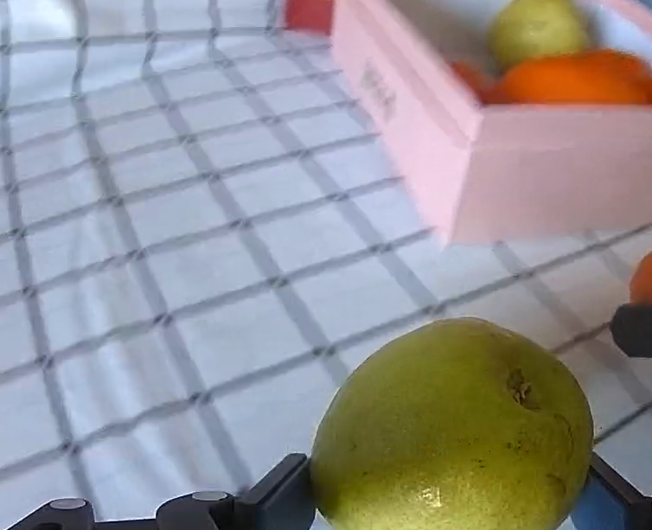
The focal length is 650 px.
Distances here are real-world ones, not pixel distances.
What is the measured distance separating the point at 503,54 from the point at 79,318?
0.30m

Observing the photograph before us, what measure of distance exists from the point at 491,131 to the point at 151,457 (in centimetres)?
16.7

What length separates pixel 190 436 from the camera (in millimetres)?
200

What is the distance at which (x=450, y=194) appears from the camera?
25.8cm

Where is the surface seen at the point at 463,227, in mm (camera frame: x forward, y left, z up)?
(267, -57, 16)

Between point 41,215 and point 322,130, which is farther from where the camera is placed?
point 322,130

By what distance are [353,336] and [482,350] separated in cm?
11.5

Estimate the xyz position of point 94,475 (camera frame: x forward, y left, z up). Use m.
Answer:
(0.187, 0.075, -0.064)

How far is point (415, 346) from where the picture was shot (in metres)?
0.13

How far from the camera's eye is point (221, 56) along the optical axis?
1.325 feet

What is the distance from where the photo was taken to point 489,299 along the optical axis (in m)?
0.25

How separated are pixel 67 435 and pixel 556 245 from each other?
0.717 ft

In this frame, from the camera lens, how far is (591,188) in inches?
10.62

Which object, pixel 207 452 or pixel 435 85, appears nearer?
pixel 207 452

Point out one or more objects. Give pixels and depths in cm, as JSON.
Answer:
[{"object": "checked tablecloth", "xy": [47, 170], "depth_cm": 30.4}, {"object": "green pear", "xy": [451, 451], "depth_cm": 11.2}]

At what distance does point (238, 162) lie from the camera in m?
0.31

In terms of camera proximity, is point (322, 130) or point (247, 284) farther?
point (322, 130)

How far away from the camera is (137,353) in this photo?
22.4cm
